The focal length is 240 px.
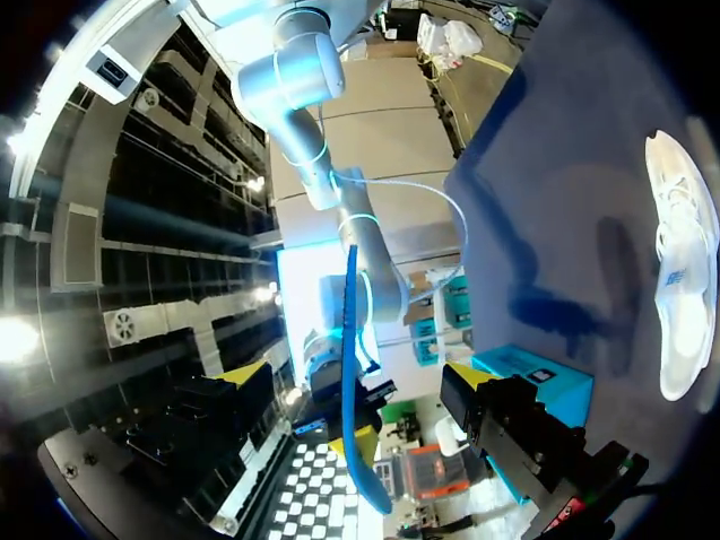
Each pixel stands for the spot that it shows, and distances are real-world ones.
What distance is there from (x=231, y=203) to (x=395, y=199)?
4918mm

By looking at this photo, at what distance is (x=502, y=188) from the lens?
0.531 meters

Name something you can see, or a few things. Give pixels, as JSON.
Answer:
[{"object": "shoe", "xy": [682, 281]}, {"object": "insole", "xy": [350, 305]}]

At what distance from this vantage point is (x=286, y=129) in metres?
0.354

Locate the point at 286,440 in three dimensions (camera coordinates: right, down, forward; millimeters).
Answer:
(-2162, 5012, 5508)

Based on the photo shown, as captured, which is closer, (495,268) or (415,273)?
(495,268)

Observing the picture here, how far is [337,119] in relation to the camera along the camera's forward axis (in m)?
2.058

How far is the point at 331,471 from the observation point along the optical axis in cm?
469.2

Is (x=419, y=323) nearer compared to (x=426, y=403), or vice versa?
(x=419, y=323)

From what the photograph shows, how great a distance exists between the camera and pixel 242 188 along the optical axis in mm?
5756

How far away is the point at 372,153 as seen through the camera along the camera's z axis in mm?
2066

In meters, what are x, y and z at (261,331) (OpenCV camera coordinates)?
(-2.601, 1.622, 5.804)

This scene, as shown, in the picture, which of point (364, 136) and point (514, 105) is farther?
point (364, 136)

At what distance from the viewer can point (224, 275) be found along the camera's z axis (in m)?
4.850

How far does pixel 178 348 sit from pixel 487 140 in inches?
192.69

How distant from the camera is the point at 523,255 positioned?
499 millimetres

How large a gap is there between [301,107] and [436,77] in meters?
2.650

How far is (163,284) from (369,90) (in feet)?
14.331
